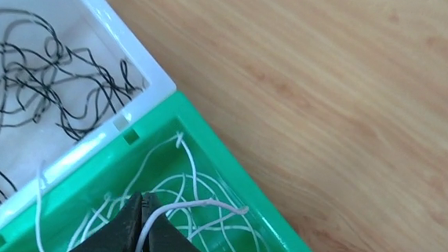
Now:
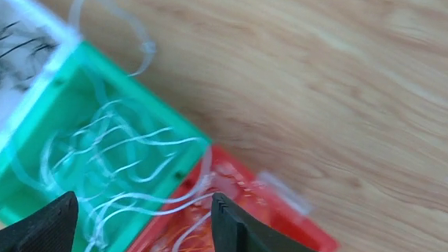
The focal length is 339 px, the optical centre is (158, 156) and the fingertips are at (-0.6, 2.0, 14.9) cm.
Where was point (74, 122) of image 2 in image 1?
[126, 188]
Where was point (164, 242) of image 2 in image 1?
out of view
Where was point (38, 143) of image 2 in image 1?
[71, 209]
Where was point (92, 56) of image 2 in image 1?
[182, 115]
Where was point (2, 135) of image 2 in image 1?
[30, 187]
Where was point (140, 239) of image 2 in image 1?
out of view
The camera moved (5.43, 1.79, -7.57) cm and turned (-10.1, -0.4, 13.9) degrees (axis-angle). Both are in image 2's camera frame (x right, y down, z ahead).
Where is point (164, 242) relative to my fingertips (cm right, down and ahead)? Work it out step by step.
In image 1: out of view, so can't triangulate
Estimated depth ≈ 29.1 cm
Right of the camera = (x − centre x) × depth / focal length = (164 − 158) × 29.1 / 339 = 0.5 cm
Down from the camera = (y − centre y) × depth / focal length = (242 − 156) × 29.1 / 339 = 7.4 cm
From the fingertips = (right, down, depth) − fingertips = (0.5, 7.4, 29.1) − (-0.6, 2.0, 14.9) = (1.1, 5.4, 14.2) cm
If I closed now, would that point be between the fingertips? no
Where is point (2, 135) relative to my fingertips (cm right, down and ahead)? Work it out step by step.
In image 1: (30, 187)
Lens distortion: small
Without the rotation = (30, 187) rotated by (10.1, 0.4, -13.9) degrees = (38, 157)
Parallax in x = 38 − 2 = 36 px
Pixels from centre = 38 − 158 = -120 px
Depth = (focal length × move right − pixels from centre × move ahead) / parallax = (339 × 5.43 − (-120) × (-7.57)) / 36 = (1840.77 − 908.4) / 36 = 932.37 / 36 = 25.9 cm
Right of the camera = (x − centre x) × depth / focal length = (2 − 158) × 25.9 / 339 = -11.9 cm
Down from the camera = (y − centre y) × depth / focal length = (135 − 156) × 25.9 / 339 = -1.6 cm
From the fingertips = (right, down, depth) − fingertips = (-11.9, -1.6, 25.9) − (-0.6, 2.0, 14.9) = (-11.3, -3.6, 11.0) cm
If I closed now, would that point be between the fingertips? no
